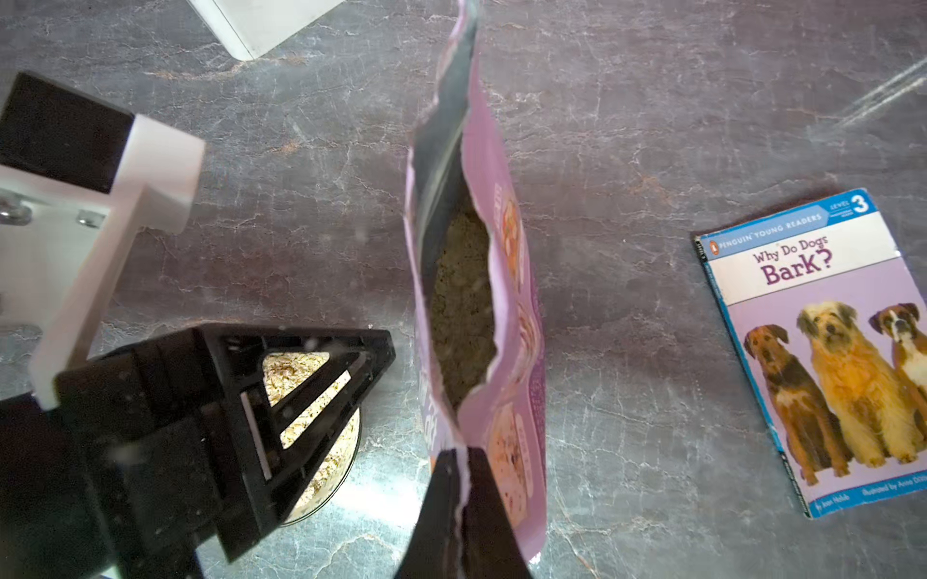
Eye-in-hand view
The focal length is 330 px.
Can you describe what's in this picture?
A robot gripper is at the edge of an open purple bag on a dark grey, marble-look surface, with a clear container of pale flakes partly hidden on the left and a children's book with dogs on its cover on the right.
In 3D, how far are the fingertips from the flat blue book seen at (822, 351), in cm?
36.4 centimetres from the fingertips.
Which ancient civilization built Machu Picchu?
The Inca
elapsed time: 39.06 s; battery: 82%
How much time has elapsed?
The elapsed time is 39.06 s.
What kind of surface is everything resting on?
A dark grey, marble-look surface
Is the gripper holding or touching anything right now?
It appears to be gripping the near edge of the open purple bag.
